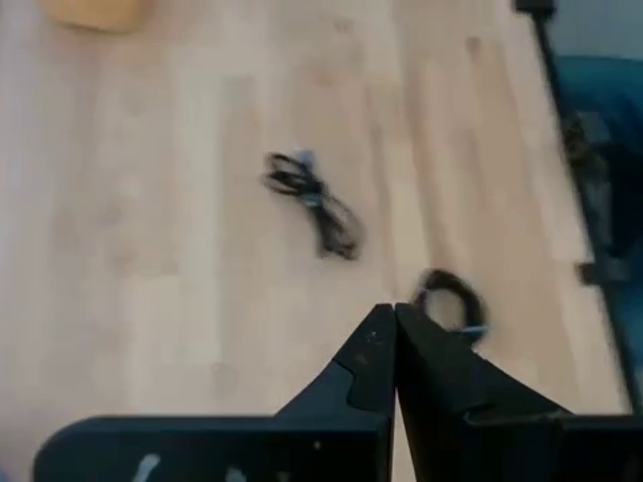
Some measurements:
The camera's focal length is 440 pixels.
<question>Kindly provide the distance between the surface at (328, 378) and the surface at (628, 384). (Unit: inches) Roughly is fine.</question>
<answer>20in.</answer>
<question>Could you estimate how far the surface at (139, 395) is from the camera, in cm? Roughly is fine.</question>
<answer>45cm.</answer>
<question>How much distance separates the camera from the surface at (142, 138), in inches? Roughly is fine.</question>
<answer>21in.</answer>
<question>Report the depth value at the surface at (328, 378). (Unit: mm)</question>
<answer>66mm.</answer>
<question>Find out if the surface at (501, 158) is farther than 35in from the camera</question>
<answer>No.</answer>
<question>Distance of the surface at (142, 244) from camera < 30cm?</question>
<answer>No.</answer>
